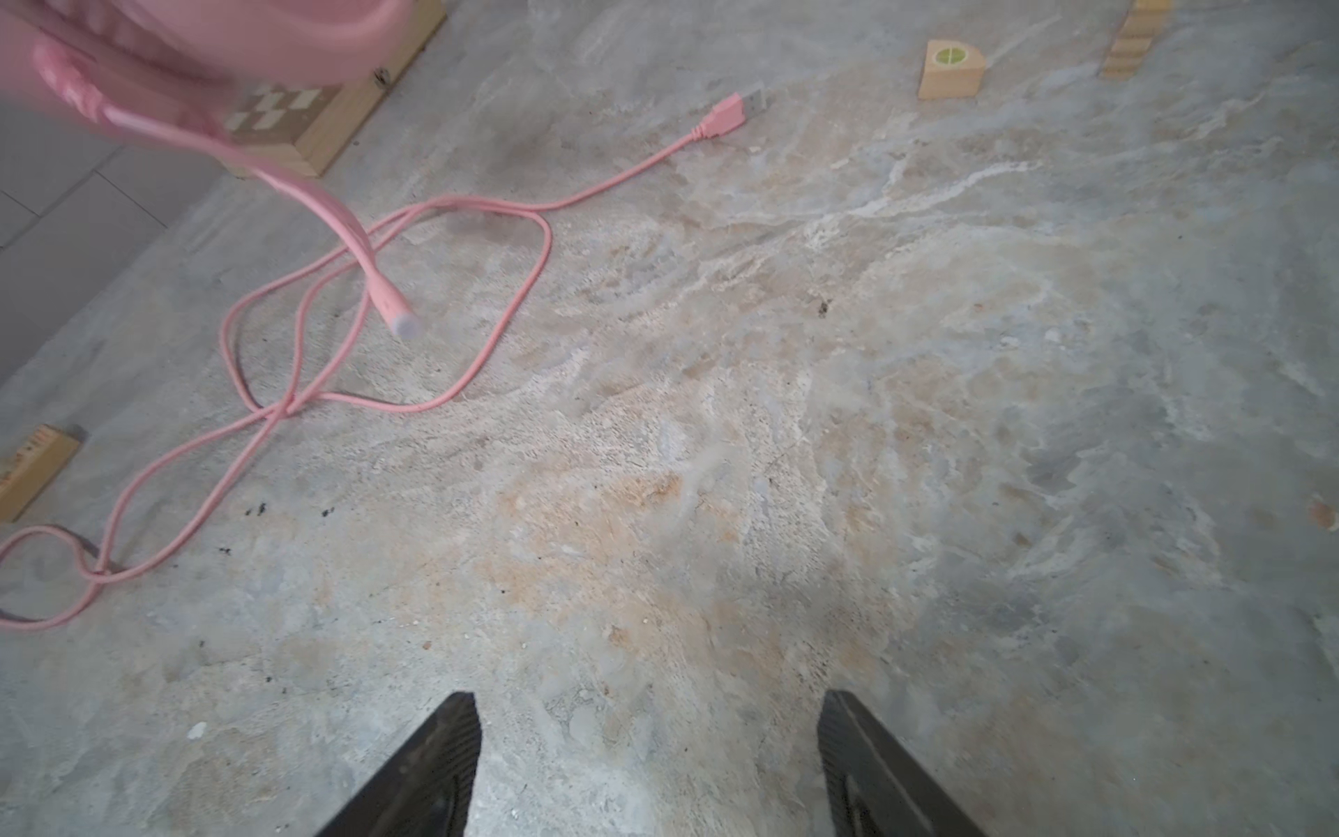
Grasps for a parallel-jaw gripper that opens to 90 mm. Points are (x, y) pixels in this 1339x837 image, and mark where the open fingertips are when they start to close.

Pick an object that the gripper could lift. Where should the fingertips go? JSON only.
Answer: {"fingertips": [[900, 76], [1003, 75]]}

